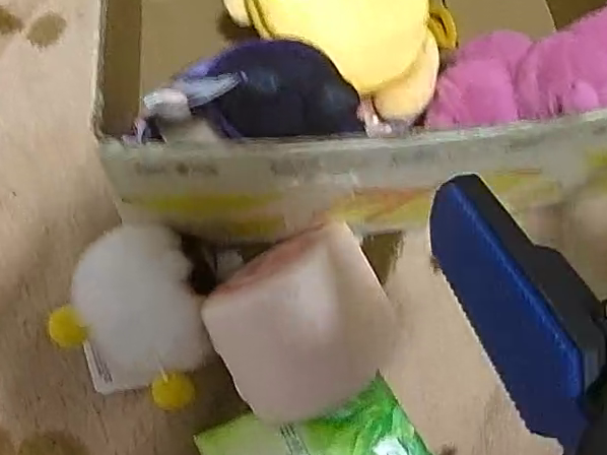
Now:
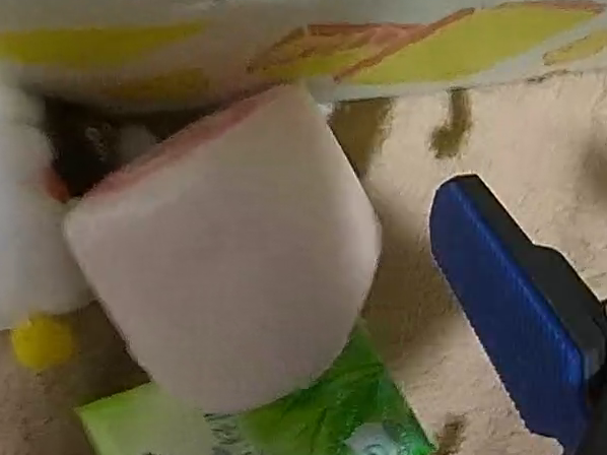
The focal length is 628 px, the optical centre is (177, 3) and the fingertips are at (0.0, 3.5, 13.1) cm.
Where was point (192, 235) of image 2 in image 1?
[282, 318]
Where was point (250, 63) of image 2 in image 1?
[314, 213]
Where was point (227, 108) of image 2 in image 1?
[294, 240]
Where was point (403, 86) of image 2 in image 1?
[412, 222]
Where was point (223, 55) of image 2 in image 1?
[299, 208]
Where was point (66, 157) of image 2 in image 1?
[197, 270]
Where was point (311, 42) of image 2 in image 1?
[353, 200]
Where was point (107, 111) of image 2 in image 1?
[217, 241]
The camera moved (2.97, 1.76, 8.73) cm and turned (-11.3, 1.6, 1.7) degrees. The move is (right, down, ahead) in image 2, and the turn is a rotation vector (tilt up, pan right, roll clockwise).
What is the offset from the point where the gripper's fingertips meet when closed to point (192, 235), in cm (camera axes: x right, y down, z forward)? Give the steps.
Match in image 1: (282, 318)
Lens distortion: too large to triangulate
Depth ≈ 10.7 cm
Right of the camera ≈ 0.3 cm
Down from the camera ≈ 4.1 cm
From the fingertips = (right, down, depth) − fingertips = (0.3, 4.1, 10.7) − (0.0, 3.5, 13.1) = (0.3, 0.6, -2.4) cm
Between the fingers? yes
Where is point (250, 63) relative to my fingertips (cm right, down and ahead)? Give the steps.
Match in image 1: (314, 213)
Lens distortion: too large to triangulate
Depth ≈ 14.8 cm
Right of the camera = (x − centre x) × depth / focal length = (250 − 177) × 14.8 / 628 = 1.7 cm
Down from the camera = (y − centre y) × depth / focal length = (63 − 3) × 14.8 / 628 = 1.4 cm
From the fingertips = (right, down, depth) − fingertips = (1.7, 1.4, 14.8) − (0.0, 3.5, 13.1) = (1.7, -2.1, 1.7) cm
Between the fingers? no
